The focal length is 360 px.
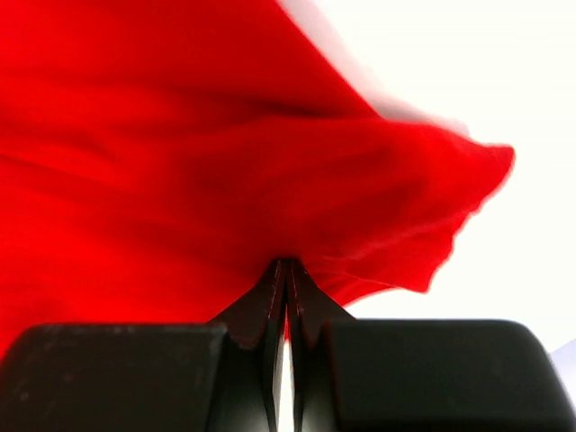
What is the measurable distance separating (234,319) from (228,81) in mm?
63

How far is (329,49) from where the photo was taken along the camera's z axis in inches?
3.88

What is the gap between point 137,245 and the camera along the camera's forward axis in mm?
123

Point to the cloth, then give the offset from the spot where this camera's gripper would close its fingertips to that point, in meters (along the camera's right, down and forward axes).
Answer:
[224, 163], offset (-0.019, -0.037, -0.038)

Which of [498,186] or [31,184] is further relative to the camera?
[498,186]

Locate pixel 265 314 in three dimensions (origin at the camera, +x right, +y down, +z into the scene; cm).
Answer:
(-0.4, 2.4, 8.4)

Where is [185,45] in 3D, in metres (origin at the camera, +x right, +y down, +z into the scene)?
(-0.025, -0.043, 0.089)

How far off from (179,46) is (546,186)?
0.182 m

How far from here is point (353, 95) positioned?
109 millimetres

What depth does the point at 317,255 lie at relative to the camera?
0.143m

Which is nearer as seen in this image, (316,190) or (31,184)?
(31,184)

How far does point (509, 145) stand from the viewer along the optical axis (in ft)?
0.477

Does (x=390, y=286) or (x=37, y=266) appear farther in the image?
(x=390, y=286)

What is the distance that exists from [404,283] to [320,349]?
6.10 inches

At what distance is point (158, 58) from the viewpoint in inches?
3.55

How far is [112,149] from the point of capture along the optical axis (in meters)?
0.102

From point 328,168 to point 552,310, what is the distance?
0.930 ft

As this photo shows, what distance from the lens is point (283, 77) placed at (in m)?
0.101
